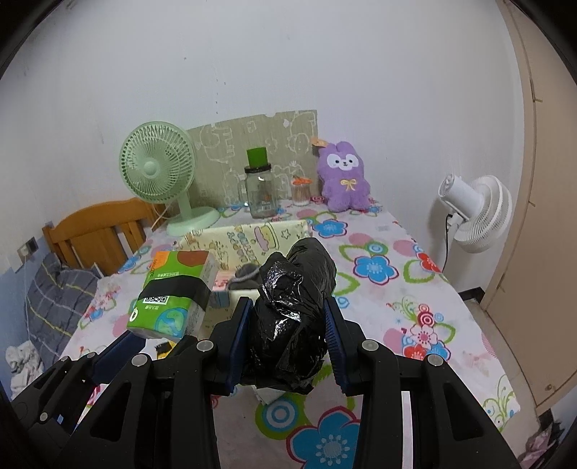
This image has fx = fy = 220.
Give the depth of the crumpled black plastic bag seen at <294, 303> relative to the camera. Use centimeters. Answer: 9.5 centimeters
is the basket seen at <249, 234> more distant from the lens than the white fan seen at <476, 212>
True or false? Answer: false
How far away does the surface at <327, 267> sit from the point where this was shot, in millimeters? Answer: 124 millimeters
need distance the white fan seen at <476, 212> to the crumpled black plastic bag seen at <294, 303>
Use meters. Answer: 0.765 meters
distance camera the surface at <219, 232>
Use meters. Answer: 0.335 meters
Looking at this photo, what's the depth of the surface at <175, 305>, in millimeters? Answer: 130 millimeters
